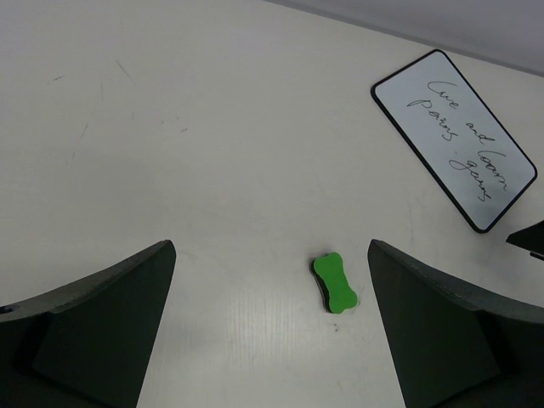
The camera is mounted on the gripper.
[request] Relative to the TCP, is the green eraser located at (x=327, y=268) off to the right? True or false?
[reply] true
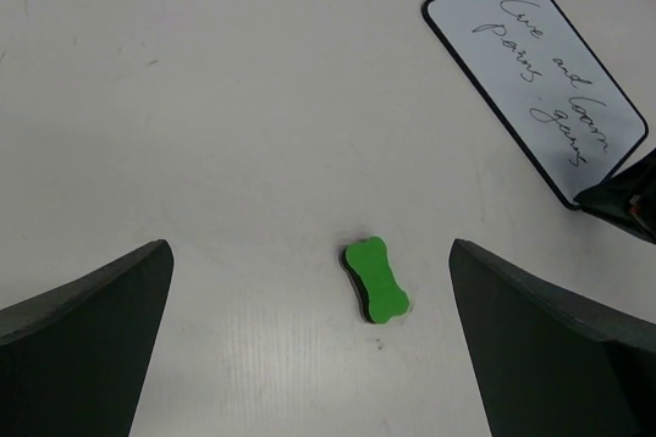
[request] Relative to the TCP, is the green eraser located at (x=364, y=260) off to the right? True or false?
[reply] true
